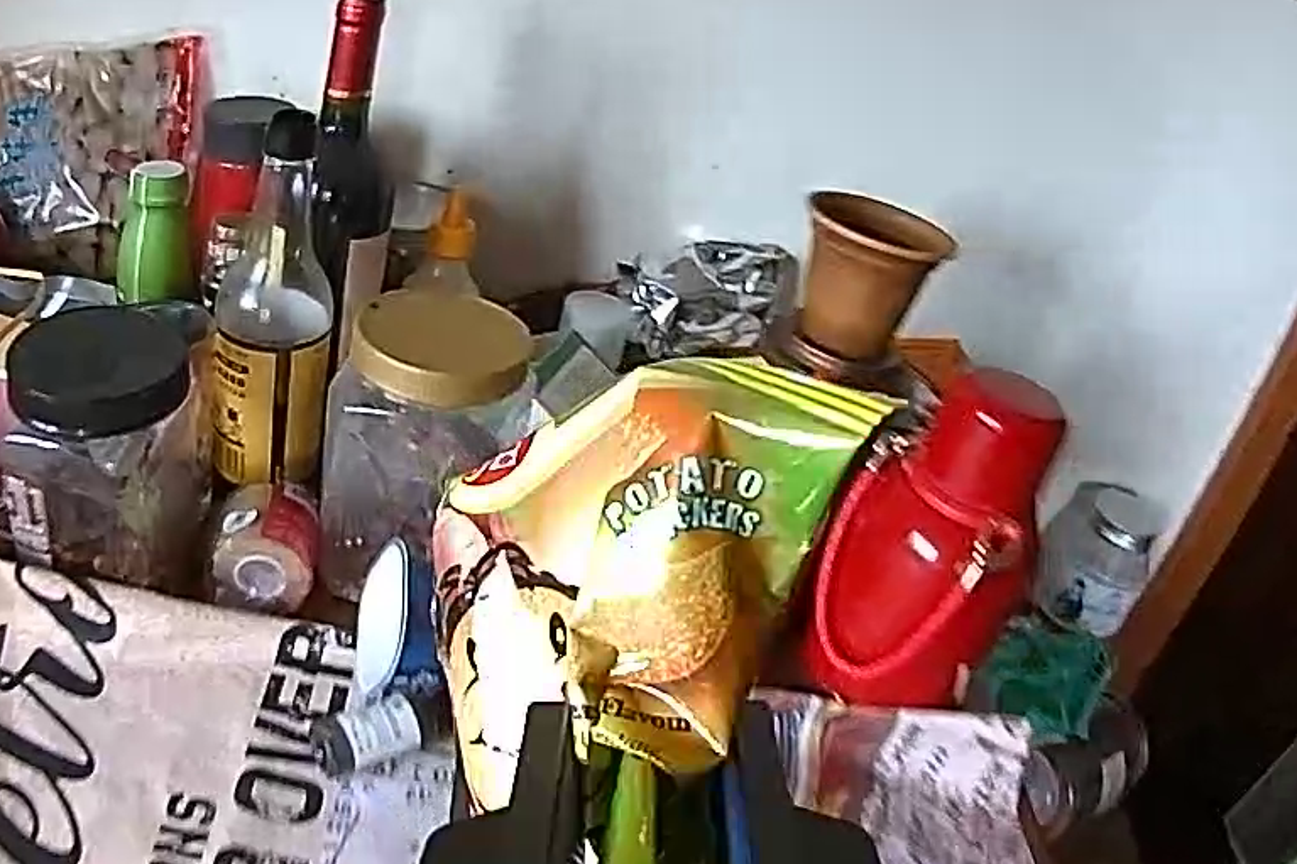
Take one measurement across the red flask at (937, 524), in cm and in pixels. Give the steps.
Real size ≈ 17.9 cm
Opposite edges: (877, 704), (989, 370)
Apparent size = √((989 − 877)² + (704 − 370)²) = 352 px
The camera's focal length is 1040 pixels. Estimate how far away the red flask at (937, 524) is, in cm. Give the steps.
Distance = focal length × real size / apparent size = 1040 × 17.9 / 352 = 52.9 cm
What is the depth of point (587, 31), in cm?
68.2
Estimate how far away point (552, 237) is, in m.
0.770
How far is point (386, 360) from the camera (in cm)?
47.5
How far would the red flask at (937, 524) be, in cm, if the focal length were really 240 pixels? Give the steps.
Distance = focal length × real size / apparent size = 240 × 17.9 / 352 = 12.2 cm
